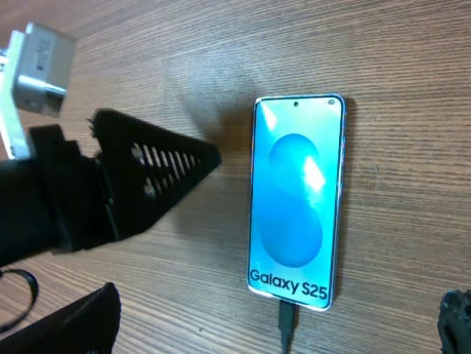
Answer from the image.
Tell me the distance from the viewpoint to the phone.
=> about 22.9 centimetres
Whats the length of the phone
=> about 14.4 centimetres
